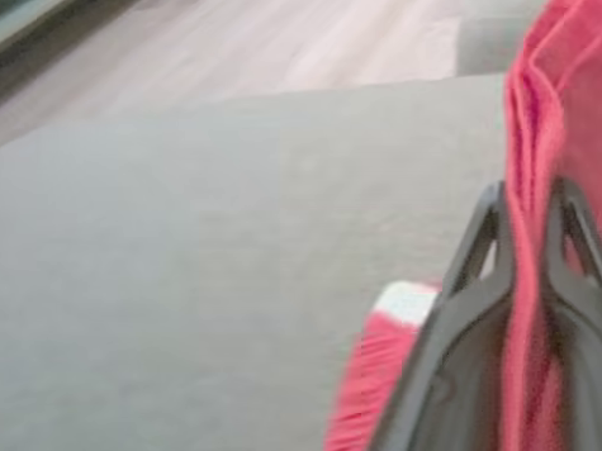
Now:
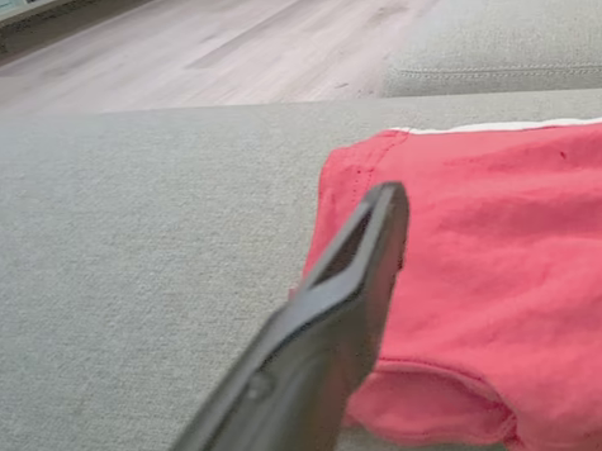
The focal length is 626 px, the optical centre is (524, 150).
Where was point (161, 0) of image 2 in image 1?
out of view
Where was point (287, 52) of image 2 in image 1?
out of view
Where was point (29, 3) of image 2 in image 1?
out of view
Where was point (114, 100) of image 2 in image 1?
[241, 26]
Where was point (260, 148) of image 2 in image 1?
[286, 199]
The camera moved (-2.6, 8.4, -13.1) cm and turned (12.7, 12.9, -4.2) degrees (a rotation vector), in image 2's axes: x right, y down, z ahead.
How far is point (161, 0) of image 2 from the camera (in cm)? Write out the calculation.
Same point in image 1: out of view, so can't triangulate
Depth by eye ≈ 261.4 cm
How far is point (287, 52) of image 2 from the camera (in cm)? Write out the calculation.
Same point in image 1: out of view, so can't triangulate
Depth by eye ≈ 182.8 cm
